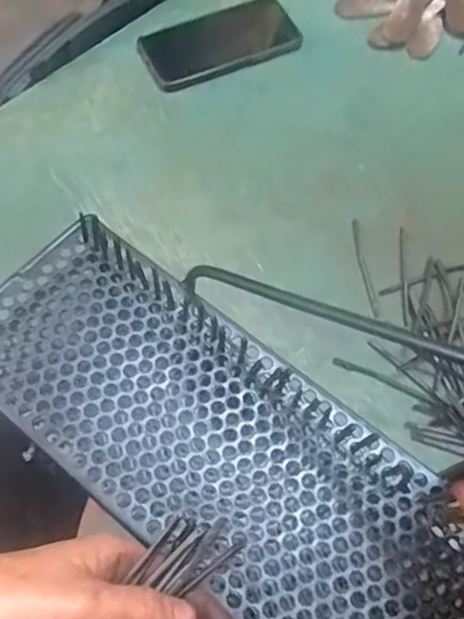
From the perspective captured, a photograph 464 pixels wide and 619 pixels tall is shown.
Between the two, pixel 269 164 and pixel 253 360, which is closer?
pixel 253 360

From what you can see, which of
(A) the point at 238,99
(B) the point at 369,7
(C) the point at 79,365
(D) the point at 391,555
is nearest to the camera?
(D) the point at 391,555

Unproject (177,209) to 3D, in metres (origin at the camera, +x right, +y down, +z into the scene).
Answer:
(-0.050, -0.091, 0.528)

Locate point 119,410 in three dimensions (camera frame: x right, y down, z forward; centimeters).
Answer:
(-6.9, 6.2, 35.3)

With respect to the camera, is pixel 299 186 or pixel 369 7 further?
pixel 369 7

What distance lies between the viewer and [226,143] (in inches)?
21.94

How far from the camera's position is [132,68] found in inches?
23.78

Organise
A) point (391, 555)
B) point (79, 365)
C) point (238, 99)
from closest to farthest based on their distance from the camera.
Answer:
1. point (391, 555)
2. point (79, 365)
3. point (238, 99)

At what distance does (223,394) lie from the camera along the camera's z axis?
0.365m

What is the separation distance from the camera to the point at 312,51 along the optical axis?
24.47 inches

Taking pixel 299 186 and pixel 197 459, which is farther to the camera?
pixel 299 186

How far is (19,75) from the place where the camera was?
22.90 inches

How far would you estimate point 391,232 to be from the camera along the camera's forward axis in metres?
0.530

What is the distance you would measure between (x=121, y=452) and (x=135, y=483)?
21mm

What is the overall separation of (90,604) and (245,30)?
1.866ft

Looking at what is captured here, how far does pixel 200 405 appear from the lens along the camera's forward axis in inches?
14.22

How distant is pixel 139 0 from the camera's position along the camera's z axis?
0.613 meters

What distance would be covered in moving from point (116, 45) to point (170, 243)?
0.247 metres

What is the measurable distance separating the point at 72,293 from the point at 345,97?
0.365m

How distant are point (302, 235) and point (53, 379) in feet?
0.885

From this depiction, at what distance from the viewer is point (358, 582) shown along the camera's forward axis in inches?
12.63

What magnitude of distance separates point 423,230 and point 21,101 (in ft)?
1.332

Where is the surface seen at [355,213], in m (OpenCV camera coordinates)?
(0.114, -0.088, 0.539)
